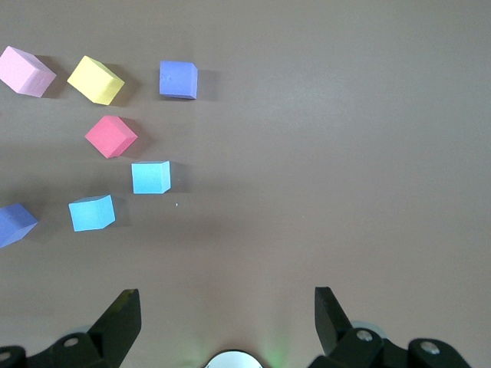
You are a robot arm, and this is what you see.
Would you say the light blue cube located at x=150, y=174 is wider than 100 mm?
No
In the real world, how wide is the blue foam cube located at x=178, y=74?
Roughly 68 mm
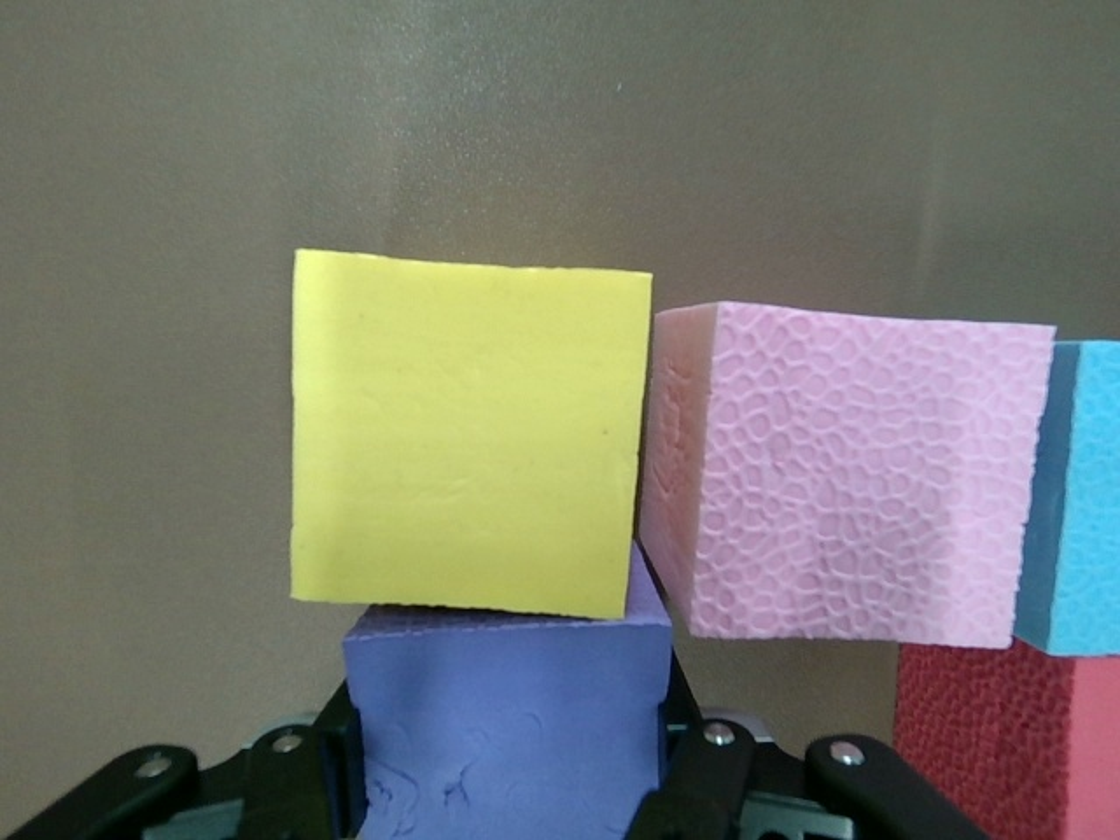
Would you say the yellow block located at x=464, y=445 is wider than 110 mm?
No
